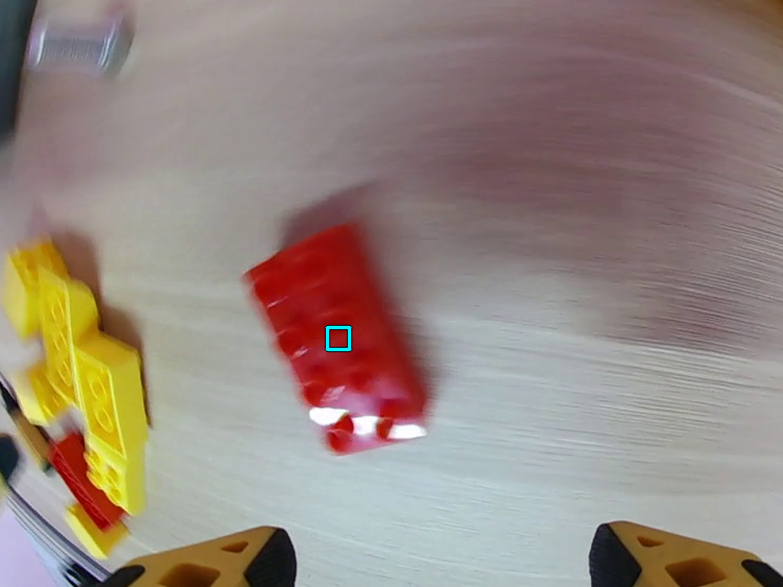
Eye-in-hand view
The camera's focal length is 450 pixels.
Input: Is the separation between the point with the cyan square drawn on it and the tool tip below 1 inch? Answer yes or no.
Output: no
